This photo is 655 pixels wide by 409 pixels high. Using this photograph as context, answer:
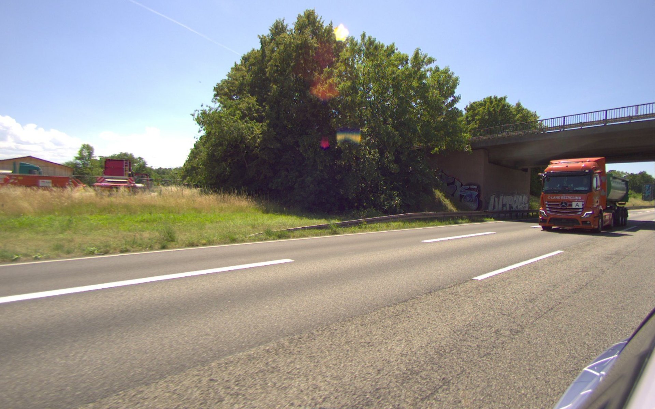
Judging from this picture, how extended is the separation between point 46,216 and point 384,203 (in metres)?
19.7

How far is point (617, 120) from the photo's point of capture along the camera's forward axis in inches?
855

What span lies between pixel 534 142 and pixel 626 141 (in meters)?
5.76

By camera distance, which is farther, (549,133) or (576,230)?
(549,133)

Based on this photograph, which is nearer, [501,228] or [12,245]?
[12,245]

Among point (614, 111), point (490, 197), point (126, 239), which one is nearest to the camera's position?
point (126, 239)

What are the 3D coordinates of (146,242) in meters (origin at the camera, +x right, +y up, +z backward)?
(-5.20, -1.20, -10.00)

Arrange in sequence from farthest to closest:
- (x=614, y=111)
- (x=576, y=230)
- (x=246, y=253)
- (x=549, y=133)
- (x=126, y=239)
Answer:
(x=549, y=133) → (x=614, y=111) → (x=576, y=230) → (x=126, y=239) → (x=246, y=253)

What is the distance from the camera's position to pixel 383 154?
25.5 m

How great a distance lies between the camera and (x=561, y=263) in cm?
806

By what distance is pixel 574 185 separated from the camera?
16852 mm

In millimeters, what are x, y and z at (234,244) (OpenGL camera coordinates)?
(-2844, -1345, -10886)

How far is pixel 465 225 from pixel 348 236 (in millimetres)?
9442

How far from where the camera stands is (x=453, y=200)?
3029 cm

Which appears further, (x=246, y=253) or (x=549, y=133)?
(x=549, y=133)

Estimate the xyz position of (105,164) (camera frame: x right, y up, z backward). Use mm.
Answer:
(-23029, 3666, -35850)

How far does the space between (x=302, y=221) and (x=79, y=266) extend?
1160 cm

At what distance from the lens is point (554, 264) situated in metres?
7.81

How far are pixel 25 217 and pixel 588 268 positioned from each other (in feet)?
60.5

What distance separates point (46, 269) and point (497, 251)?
36.3ft

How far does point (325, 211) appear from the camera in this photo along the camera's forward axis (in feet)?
79.3

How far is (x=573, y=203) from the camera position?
16.8 metres

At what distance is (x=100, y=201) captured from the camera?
667 inches
